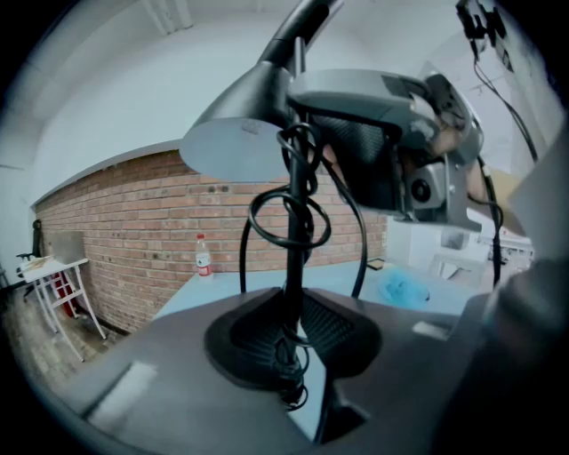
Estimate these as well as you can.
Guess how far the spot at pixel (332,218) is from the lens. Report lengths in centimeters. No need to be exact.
Approximately 75 cm.
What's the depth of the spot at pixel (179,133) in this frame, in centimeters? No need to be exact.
Estimated at 45 cm.
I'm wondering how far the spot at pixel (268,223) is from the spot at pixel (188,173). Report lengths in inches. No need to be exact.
20 in
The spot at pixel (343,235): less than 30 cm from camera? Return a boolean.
false
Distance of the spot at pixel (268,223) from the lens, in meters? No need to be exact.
Close to 0.69 m.
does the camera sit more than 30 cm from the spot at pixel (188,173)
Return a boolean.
true
